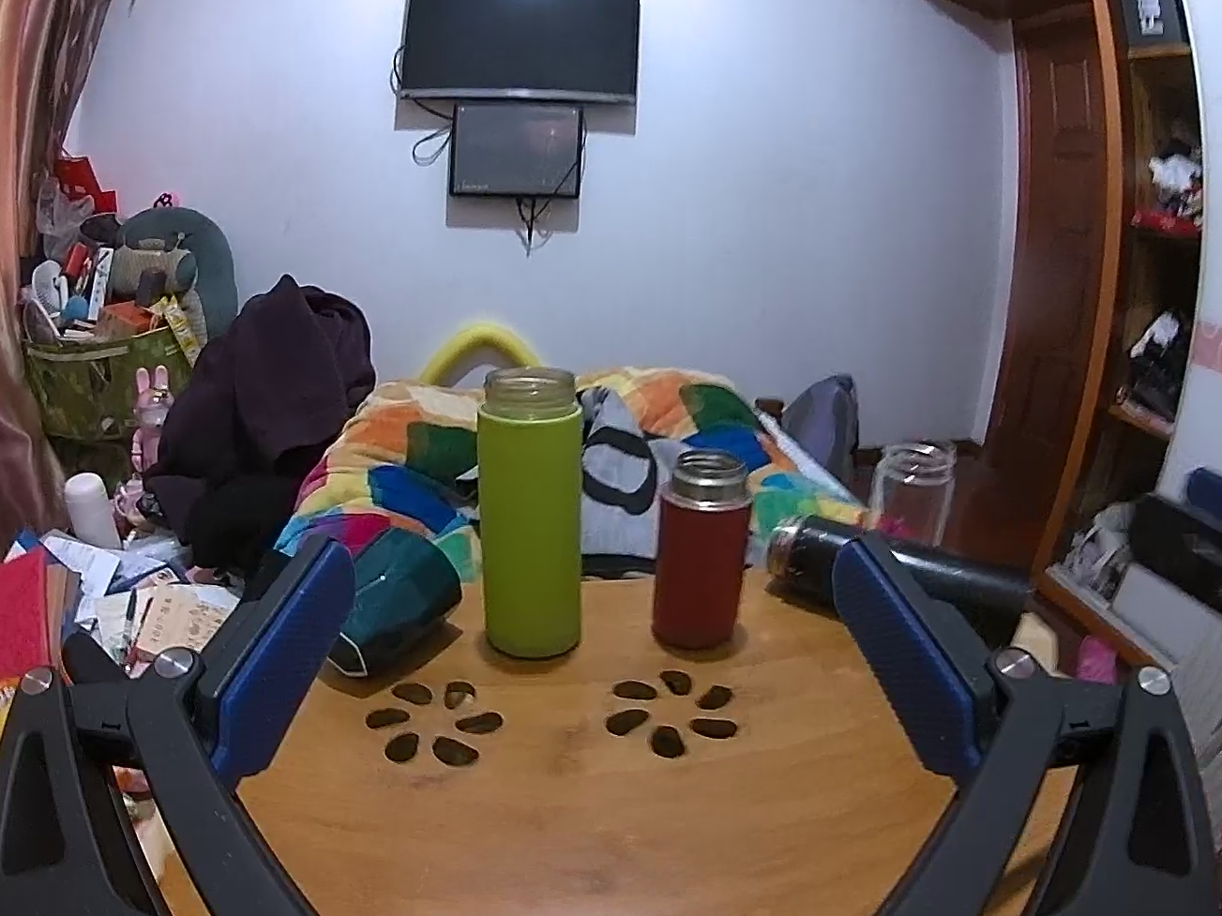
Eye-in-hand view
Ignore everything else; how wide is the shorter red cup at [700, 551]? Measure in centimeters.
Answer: It measures about 5.7 cm.
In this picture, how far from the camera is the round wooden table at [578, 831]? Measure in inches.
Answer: Looks like 8.2 in.
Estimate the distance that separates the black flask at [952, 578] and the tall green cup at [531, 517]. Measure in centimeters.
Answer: The distance is about 29.3 cm.
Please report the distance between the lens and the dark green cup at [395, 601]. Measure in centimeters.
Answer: Its depth is about 31.6 cm.
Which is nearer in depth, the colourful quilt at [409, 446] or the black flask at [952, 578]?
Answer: Closer: the black flask
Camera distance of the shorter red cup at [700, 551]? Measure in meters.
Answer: About 0.341 m from the camera.
